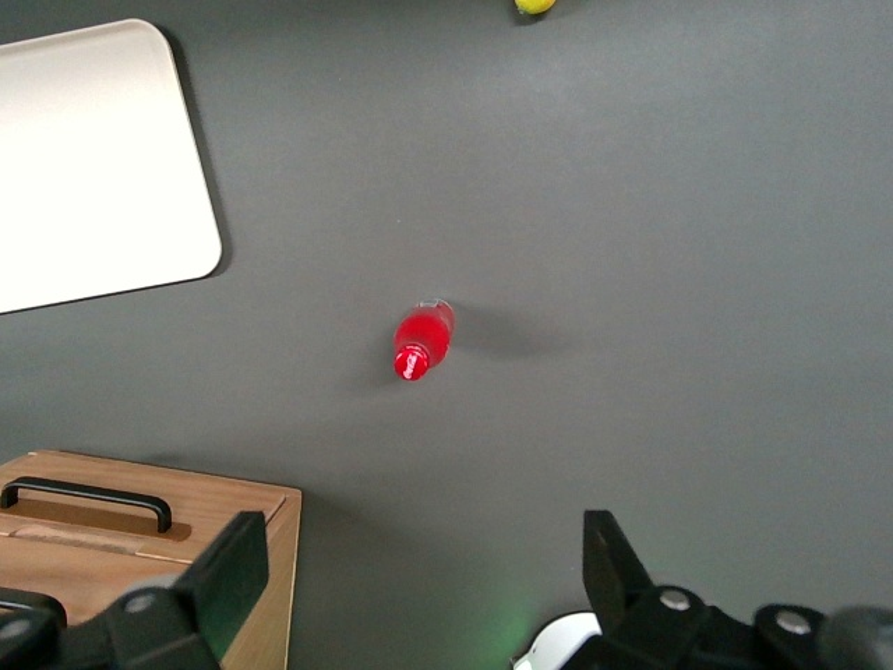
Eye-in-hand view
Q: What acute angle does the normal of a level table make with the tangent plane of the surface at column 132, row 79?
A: Approximately 89 deg.
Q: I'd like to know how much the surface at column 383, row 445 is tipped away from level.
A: Approximately 0 deg.
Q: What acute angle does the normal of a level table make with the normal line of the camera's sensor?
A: Approximately 12 deg.
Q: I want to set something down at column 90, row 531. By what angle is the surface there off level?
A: Approximately 87 deg.
